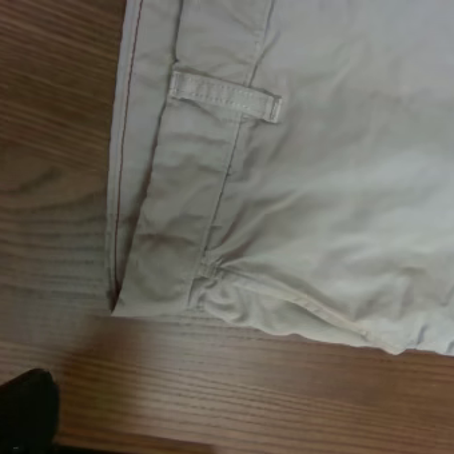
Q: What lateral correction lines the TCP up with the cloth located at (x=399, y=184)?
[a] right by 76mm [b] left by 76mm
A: a
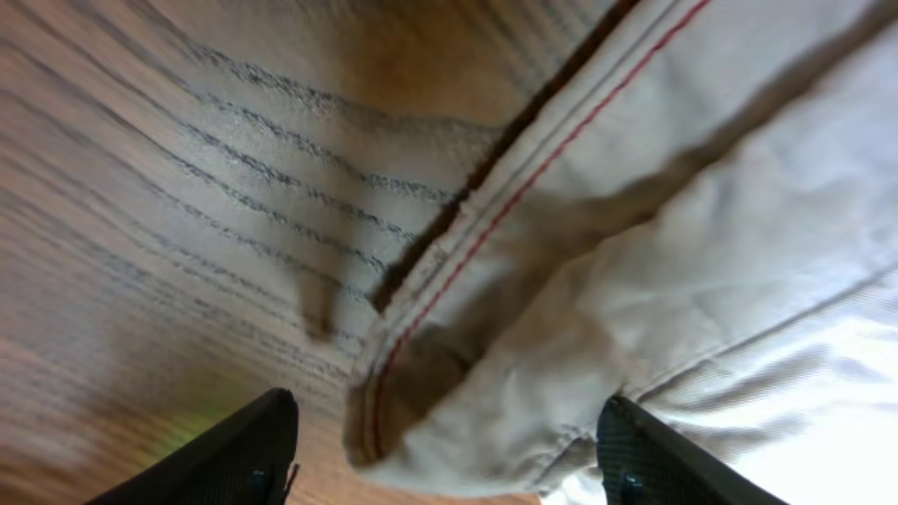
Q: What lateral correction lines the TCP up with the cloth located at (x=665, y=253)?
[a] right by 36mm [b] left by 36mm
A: a
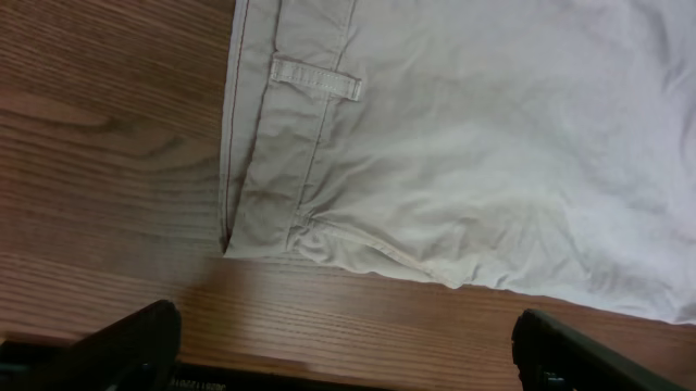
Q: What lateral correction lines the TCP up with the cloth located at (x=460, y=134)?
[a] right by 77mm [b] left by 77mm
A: a
